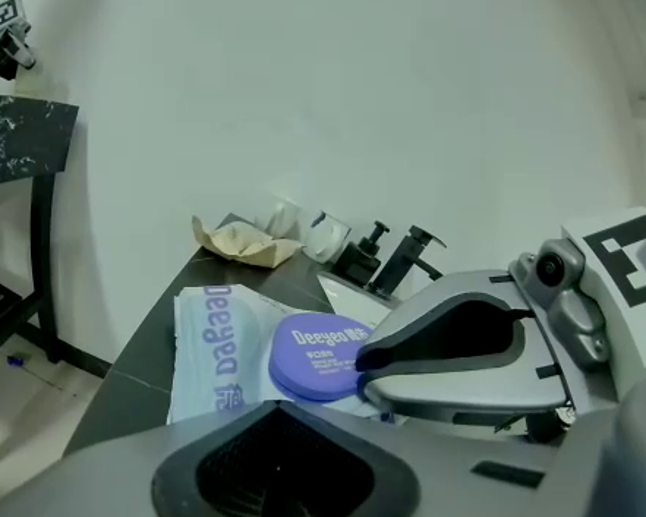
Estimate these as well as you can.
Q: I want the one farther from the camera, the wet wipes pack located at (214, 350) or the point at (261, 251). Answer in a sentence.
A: Checking the wet wipes pack located at (214, 350) against the point at (261, 251), the farther from the camera turns out to be the point at (261, 251).
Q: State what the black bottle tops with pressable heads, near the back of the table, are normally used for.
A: They are normally pressed to dispense a liquid such as soap or lotion.
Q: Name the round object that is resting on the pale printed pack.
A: A purple tub or lid
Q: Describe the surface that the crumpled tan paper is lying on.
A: It is lying on a dark tabletop with a few pale veins, in front of a plain pale wall.
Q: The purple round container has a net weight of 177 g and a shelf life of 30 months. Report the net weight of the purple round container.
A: The purple round container has a net weight of 177 g.
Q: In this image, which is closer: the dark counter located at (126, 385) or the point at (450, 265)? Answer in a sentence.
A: Between the dark counter located at (126, 385) and the point at (450, 265), the lens is nearest to the dark counter located at (126, 385).
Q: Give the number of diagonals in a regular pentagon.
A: Five diagonals
